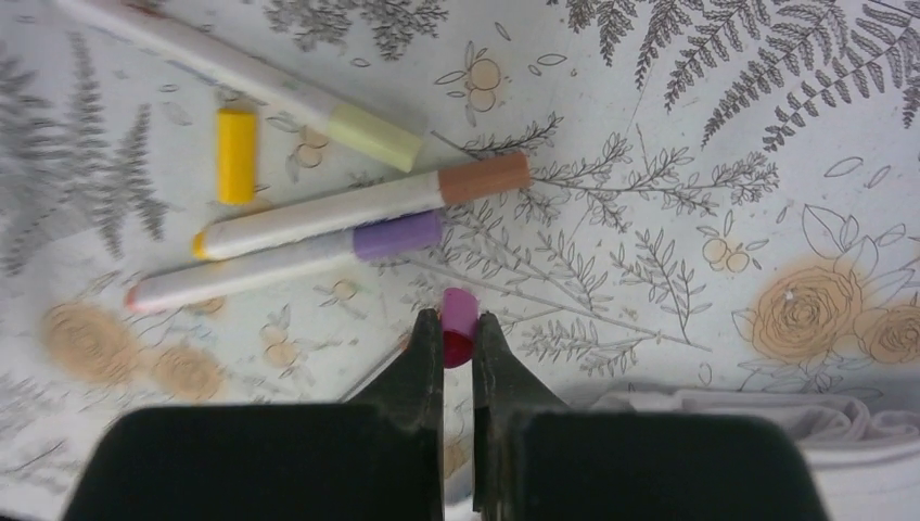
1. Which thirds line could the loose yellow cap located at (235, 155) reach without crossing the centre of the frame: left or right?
Left
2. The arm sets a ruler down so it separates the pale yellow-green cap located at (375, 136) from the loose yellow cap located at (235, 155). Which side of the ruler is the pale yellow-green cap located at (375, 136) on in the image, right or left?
Right
